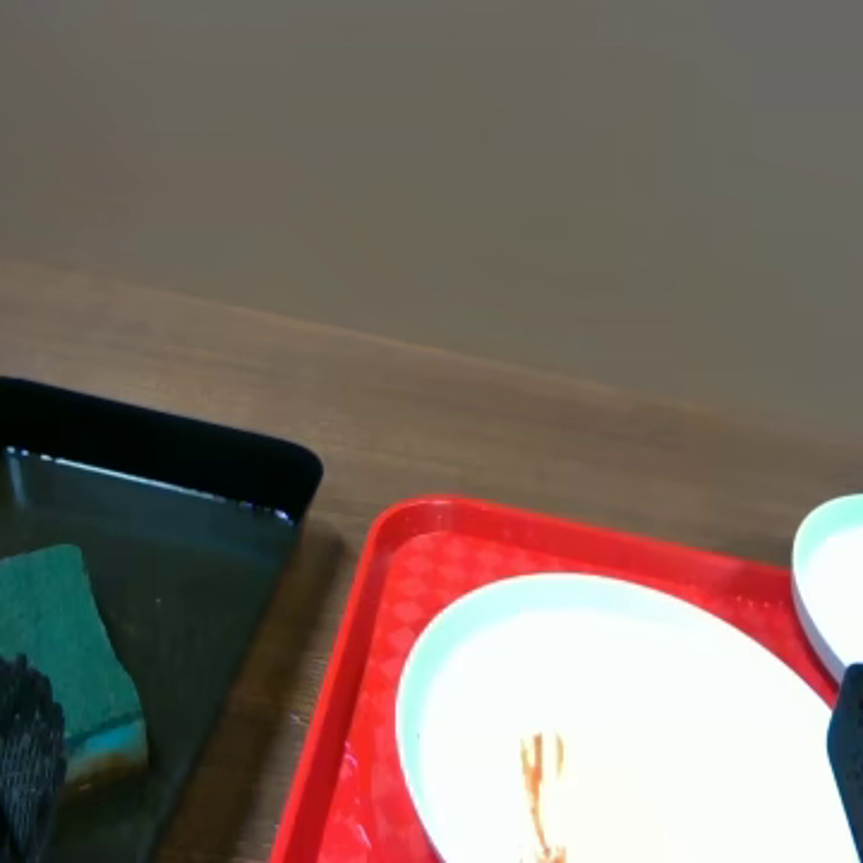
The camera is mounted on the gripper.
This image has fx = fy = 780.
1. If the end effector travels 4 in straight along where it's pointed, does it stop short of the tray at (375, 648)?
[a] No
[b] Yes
b
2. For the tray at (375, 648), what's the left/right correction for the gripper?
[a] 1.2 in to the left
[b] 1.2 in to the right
a
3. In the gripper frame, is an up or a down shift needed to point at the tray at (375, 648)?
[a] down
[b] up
a
